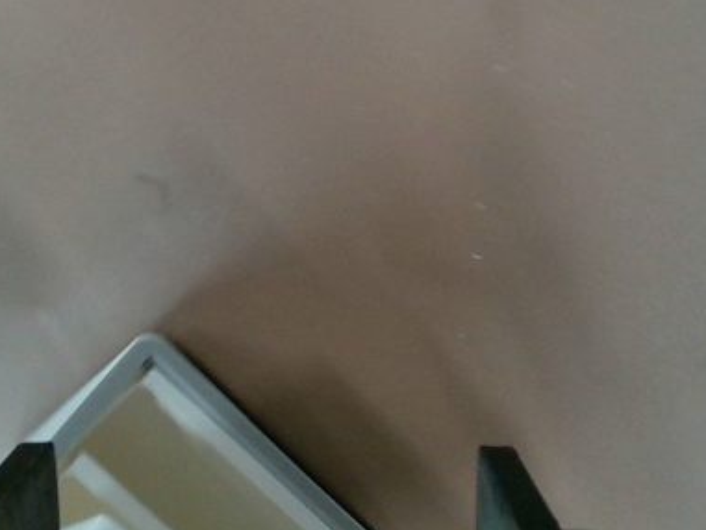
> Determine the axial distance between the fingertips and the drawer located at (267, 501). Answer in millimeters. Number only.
271
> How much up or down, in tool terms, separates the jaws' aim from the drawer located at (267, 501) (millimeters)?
down: 141
